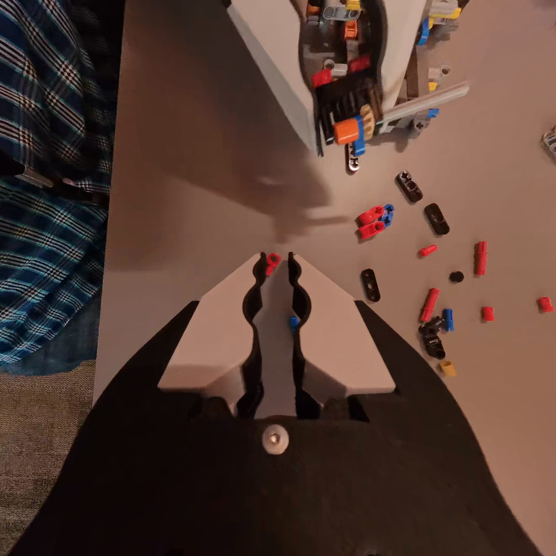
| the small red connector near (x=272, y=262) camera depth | 15.7 centimetres. |
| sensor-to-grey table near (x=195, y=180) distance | 15.8 centimetres. |
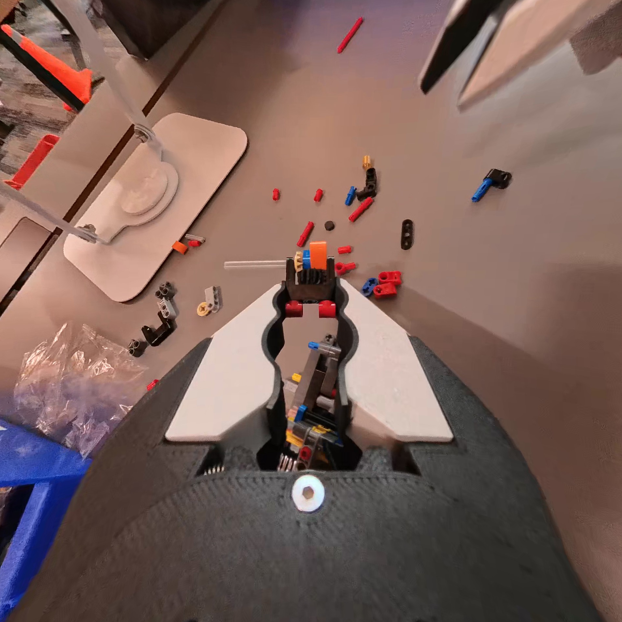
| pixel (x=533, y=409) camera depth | 14.3 centimetres. |
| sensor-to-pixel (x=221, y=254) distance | 24.5 centimetres. |
